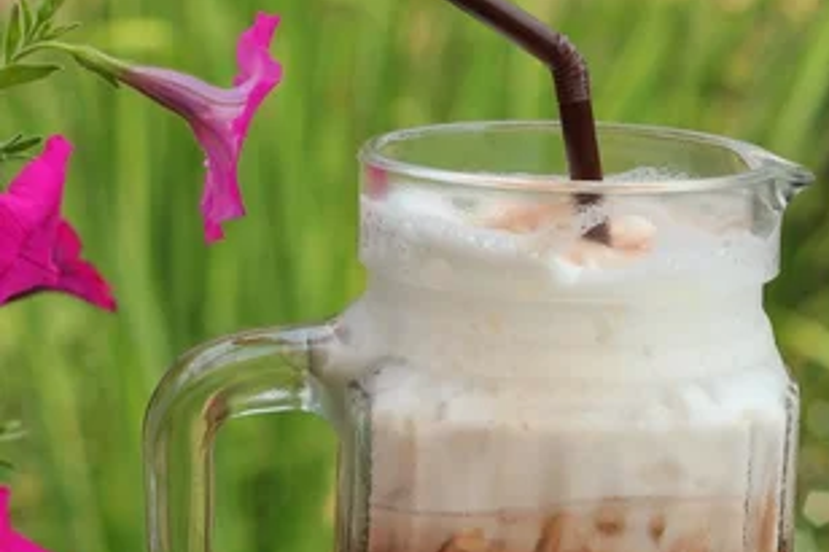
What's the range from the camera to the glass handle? Around 701 mm.
